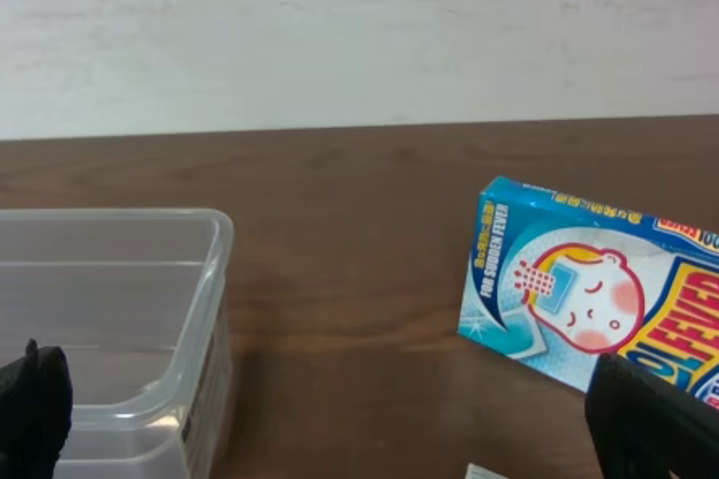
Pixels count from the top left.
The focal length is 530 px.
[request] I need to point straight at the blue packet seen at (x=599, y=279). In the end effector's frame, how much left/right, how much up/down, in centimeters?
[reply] The gripper should go 13.5 cm to the right and 7.3 cm down.
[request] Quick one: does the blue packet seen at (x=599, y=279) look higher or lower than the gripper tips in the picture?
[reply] The blue packet seen at (x=599, y=279) is higher in the picture.
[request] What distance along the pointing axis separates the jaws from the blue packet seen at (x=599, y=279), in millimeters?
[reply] 151 mm ahead.
